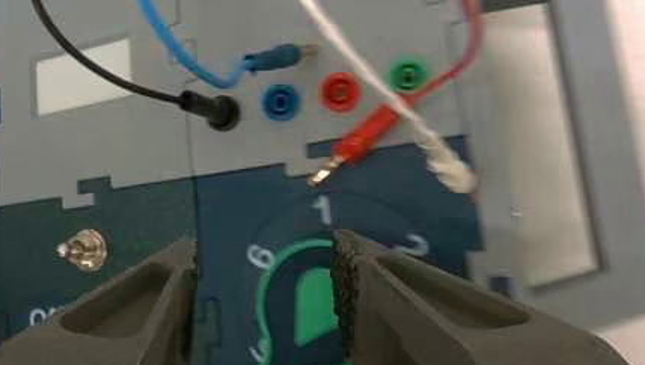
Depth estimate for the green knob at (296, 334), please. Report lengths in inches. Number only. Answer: 7.9
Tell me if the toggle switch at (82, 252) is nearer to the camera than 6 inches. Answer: No
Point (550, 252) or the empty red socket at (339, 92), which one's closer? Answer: empty red socket at (339, 92)
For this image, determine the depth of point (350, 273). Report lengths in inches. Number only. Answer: 5.1
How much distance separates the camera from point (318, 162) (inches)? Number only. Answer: 8.8
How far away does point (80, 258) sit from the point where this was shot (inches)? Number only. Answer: 9.6
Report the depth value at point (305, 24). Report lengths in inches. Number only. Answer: 9.0
